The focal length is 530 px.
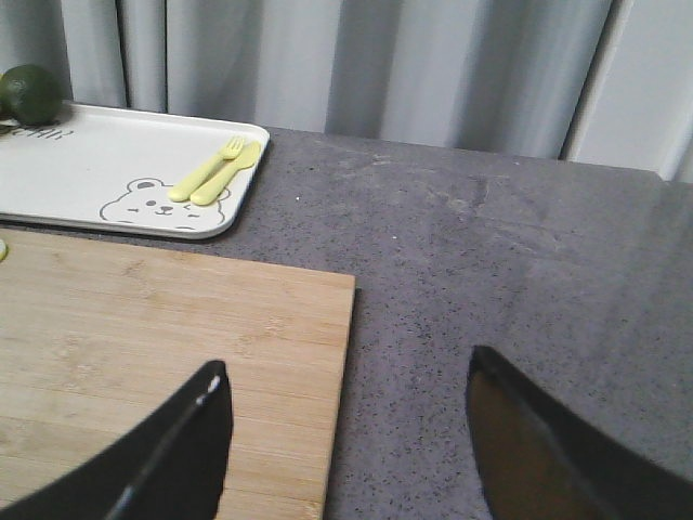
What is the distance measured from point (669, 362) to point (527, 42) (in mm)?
428

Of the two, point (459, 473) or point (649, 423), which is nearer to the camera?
point (459, 473)

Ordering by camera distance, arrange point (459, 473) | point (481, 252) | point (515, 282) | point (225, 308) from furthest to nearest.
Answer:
point (481, 252)
point (515, 282)
point (225, 308)
point (459, 473)

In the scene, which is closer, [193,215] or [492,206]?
[193,215]

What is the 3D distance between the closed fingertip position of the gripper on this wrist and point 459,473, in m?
0.232

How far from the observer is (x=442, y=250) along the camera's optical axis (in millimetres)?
514

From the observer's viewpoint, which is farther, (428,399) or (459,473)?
(428,399)

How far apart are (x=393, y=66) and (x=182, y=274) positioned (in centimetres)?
42.7

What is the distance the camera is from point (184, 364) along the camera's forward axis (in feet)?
1.127

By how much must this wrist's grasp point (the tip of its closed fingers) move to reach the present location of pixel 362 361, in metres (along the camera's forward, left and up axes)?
(0.265, -0.011, -0.049)

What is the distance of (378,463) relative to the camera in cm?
31.5

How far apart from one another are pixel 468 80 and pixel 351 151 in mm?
177

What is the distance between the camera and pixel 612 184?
2.213ft

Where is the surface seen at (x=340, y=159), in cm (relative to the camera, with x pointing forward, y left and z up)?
(67.0, 0.3, 11.0)

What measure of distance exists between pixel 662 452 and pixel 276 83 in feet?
1.977

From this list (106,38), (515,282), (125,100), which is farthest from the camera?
(125,100)

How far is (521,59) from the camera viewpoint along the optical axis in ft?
2.229

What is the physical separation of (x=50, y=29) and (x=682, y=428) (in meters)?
0.825

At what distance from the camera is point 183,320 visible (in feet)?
1.238

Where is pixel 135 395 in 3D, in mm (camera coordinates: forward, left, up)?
(321, 124, -89)

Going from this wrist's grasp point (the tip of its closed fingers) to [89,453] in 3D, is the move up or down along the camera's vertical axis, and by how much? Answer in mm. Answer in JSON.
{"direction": "down", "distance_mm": 78}

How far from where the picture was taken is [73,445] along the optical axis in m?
0.292

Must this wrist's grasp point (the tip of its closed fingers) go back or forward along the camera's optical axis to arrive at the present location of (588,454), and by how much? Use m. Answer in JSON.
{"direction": "back", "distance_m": 0.044}

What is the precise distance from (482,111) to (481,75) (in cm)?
4.8

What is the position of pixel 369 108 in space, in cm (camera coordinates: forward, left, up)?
(73.2, -3.7, 19.0)

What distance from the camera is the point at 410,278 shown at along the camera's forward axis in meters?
0.471

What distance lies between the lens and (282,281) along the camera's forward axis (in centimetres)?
42.3
